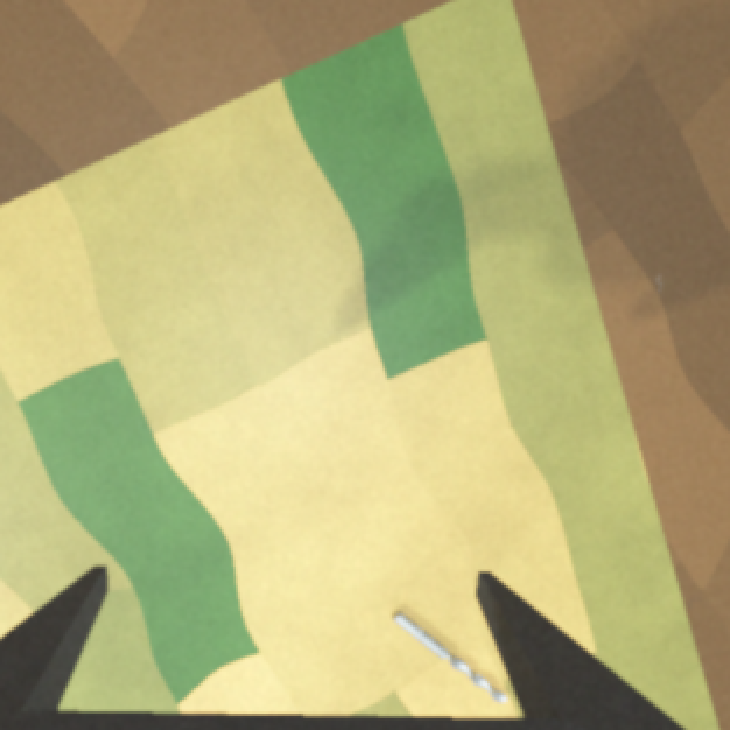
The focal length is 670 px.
1. the depth at the point at x=299, y=269?
approx. 23.7 cm
2. Can you tell how far the point at x=595, y=234 is from the camera?
approx. 25.6 cm
3. What's the depth to the point at x=427, y=222?
approx. 24.3 cm
4. If you measured from the camera, would the point at x=668, y=330 or the point at x=38, y=47 be closer?
the point at x=38, y=47
5. Report the depth value at the point at x=647, y=623.
approx. 29.0 cm
6. Tell me if the point at x=446, y=626 is nearer to the camera than 40 cm.
yes
